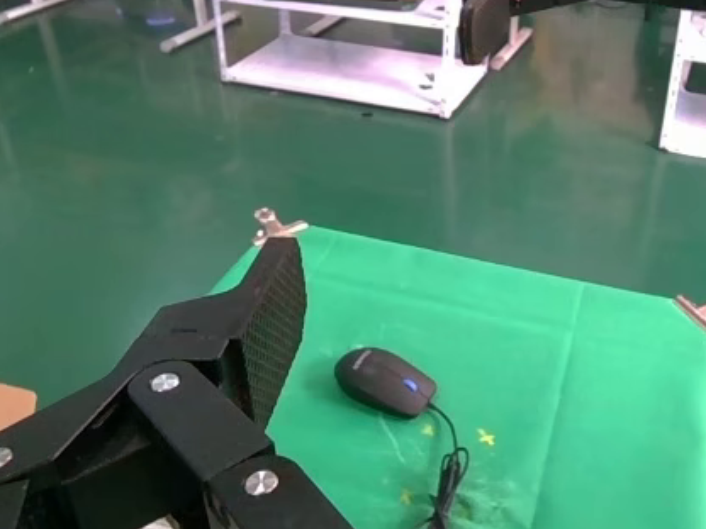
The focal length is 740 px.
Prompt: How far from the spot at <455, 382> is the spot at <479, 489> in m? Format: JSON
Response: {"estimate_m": 0.122}

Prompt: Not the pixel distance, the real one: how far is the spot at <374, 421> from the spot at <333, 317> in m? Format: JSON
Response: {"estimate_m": 0.149}

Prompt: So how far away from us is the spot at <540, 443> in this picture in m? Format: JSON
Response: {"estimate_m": 0.664}

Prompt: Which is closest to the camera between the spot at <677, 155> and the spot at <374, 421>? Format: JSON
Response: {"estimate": "spot at <374, 421>"}

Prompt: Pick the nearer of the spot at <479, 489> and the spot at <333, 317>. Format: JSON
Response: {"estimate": "spot at <479, 489>"}

